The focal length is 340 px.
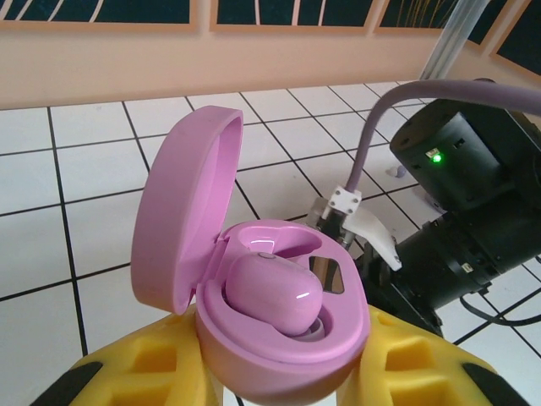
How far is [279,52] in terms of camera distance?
599 millimetres

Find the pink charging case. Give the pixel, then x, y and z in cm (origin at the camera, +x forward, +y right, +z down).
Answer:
(278, 338), at (6.7, 0.2, 2.7)

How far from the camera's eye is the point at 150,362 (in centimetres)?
7.2

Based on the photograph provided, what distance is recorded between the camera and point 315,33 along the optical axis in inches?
23.95

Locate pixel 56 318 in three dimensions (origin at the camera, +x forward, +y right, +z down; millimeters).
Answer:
(281, -180, 96)

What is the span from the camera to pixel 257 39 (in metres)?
0.561

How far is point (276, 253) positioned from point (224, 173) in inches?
1.48

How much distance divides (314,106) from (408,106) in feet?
0.742

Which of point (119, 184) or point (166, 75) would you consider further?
point (166, 75)

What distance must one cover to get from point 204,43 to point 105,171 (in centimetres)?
26.2

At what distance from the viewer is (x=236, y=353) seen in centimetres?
6.5

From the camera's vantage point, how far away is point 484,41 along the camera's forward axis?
2.402ft

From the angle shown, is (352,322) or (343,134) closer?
(352,322)

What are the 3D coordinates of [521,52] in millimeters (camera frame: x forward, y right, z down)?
(681, 519, -313)

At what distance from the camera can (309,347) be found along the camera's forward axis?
0.218 ft

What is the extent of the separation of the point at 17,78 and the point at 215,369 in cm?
52.7

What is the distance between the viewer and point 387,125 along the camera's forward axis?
62.1cm
